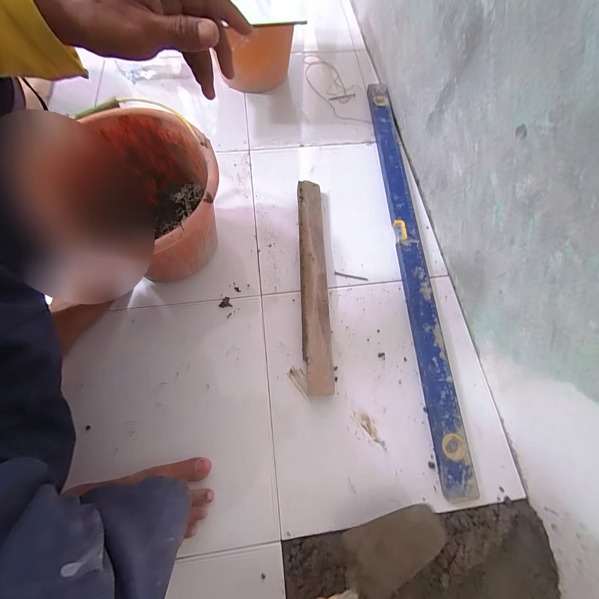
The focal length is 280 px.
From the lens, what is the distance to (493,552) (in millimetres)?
407

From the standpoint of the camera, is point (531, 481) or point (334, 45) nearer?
point (531, 481)

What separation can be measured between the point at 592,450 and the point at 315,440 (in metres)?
0.364

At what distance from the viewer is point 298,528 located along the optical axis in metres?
0.427

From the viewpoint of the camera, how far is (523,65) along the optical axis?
1.275 ft

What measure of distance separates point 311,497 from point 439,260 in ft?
1.699

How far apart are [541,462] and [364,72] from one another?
40.98 inches

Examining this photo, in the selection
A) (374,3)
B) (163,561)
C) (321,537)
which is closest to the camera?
(163,561)

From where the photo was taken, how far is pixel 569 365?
0.366m

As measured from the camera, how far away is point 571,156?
0.338 m

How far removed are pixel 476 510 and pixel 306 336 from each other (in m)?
0.382

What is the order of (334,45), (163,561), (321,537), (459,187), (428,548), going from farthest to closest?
1. (334,45)
2. (459,187)
3. (321,537)
4. (428,548)
5. (163,561)

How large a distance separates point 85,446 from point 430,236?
76.6cm

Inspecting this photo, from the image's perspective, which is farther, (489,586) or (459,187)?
(459,187)

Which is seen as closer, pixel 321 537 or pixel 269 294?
pixel 321 537

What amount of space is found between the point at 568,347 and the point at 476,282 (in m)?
0.186

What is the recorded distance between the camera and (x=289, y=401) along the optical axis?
493 millimetres

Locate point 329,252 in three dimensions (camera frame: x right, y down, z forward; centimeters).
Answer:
(6.4, -10.1, 60.2)

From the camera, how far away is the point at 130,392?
1.627 ft

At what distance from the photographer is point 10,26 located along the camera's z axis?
0.802 feet

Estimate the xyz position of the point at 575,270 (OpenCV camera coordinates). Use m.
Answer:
(0.342, -0.036, 0.347)

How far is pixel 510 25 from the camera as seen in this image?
1.308ft

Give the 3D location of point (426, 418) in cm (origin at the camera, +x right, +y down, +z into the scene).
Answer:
(22.2, 20.9, 49.0)
